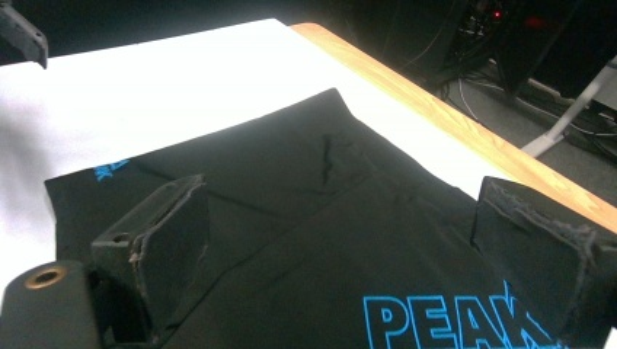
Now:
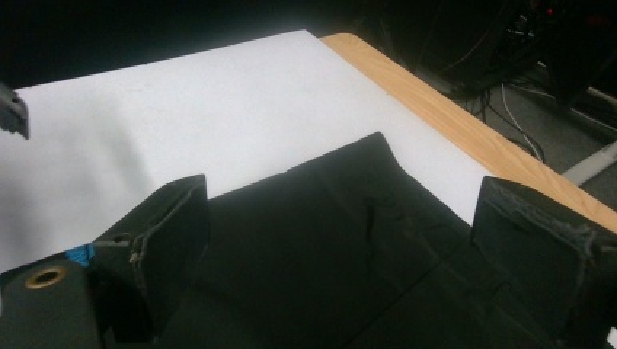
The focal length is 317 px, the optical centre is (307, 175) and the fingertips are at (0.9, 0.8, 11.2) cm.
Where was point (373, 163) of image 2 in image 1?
[329, 110]
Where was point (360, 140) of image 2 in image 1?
[319, 94]
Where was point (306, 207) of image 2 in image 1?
[277, 139]
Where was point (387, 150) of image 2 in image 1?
[341, 101]
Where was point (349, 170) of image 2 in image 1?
[311, 115]
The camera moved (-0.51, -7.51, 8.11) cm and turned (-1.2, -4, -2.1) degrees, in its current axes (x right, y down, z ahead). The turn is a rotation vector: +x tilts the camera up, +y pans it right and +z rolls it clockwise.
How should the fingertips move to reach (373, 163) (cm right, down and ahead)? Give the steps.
Match in image 1: (329, 110)
Lens distortion: small
Corrected for the turn = (329, 110) rotated by (1.2, 4, 2.1) degrees = (354, 104)
Disparity in y = 104 − 163 = -59 px
Pixels from centre = 104 − 175 = -71 px
Depth = (focal length × move down − pixels from centre × move ahead) ÷ disparity = (317 × (-7.51) − (-71) × 8.11) ÷ (-59) = (-2380.67 − (-575.81)) ÷ (-59) = -1804.86 ÷ (-59) = 30.6 cm
Right of the camera = (x − centre x) × depth ÷ focal length = (373 − 307) × 30.6 ÷ 317 = 6.4 cm
Down from the camera = (y − centre y) × depth ÷ focal length = (163 − 175) × 30.6 ÷ 317 = -1.2 cm
Offset = (right, down, depth) − fingertips = (6.4, -1.2, 30.6) − (0.9, 0.8, 11.2) = (5.5, -2.0, 19.4) cm
Would the fingertips close on that exact spot? no
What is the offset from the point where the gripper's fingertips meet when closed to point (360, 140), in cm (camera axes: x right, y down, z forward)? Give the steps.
Match in image 1: (319, 94)
Lens distortion: small
Corrected for the turn = (319, 94) rotated by (1.2, 4, 2.1) degrees = (345, 87)
Disparity in y = 87 − 140 = -53 px
Pixels from centre = 87 − 175 = -88 px
Depth = (focal length × move down − pixels from centre × move ahead) ÷ disparity = (317 × (-7.51) − (-88) × 8.11) ÷ (-53) = (-2380.67 − (-713.68)) ÷ (-53) = -1666.99 ÷ (-53) = 31.5 cm
Right of the camera = (x − centre x) × depth ÷ focal length = (360 − 307) × 31.5 ÷ 317 = 5.3 cm
Down from the camera = (y − centre y) × depth ÷ focal length = (140 − 175) × 31.5 ÷ 317 = -3.5 cm
Offset = (right, down, depth) − fingertips = (5.3, -3.5, 31.5) − (0.9, 0.8, 11.2) = (4.4, -4.3, 20.3) cm
Would the fingertips close on that exact spot? no
